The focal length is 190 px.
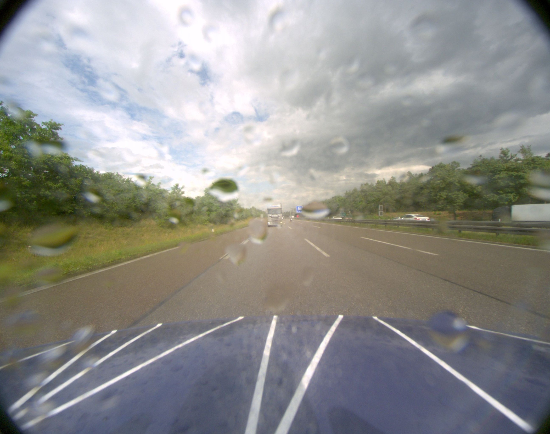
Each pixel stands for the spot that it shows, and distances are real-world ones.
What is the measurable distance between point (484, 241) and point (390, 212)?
76.5 metres

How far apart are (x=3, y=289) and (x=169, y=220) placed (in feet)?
60.7

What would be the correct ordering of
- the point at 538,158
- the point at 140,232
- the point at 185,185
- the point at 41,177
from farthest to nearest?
the point at 538,158 → the point at 185,185 → the point at 140,232 → the point at 41,177

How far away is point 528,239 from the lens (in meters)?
8.60

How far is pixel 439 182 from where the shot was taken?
49.3m

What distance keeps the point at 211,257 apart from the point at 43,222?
38.2 ft

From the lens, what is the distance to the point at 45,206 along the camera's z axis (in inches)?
470

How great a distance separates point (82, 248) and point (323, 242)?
1449cm

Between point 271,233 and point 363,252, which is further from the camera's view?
point 271,233

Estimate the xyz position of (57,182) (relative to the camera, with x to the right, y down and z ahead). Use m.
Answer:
(-14.93, -2.47, 13.21)

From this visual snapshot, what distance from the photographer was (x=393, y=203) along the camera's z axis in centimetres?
7630

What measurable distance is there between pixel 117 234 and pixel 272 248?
43.5ft

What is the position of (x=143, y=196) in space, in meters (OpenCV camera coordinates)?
(-13.54, -2.32, 19.70)

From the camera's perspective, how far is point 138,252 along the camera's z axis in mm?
9540

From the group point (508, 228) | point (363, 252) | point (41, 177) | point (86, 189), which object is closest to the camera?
point (363, 252)

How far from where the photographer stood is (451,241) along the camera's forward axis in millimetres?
10613

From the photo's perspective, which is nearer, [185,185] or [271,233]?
[271,233]

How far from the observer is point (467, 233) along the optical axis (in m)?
11.8

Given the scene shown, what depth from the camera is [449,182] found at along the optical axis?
48622mm

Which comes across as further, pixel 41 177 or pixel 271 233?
pixel 271 233

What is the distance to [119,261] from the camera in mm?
7797

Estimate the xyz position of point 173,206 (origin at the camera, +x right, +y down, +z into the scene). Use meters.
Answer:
(-15.08, -1.92, 28.52)

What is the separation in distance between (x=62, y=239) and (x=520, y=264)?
20.9 m
